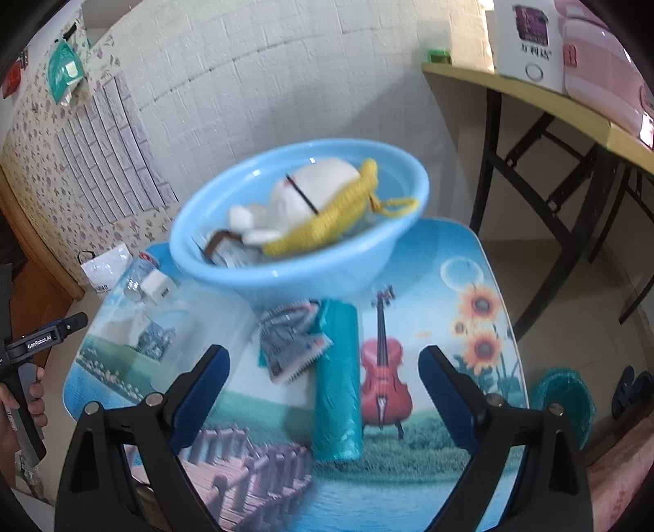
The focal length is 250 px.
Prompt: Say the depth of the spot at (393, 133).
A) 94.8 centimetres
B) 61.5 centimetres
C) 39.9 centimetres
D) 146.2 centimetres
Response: B

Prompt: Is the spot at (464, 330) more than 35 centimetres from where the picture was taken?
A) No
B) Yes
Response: A

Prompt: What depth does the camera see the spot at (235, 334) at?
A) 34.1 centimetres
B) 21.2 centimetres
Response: B

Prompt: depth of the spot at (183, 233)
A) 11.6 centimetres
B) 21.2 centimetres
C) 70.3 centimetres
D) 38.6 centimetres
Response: B

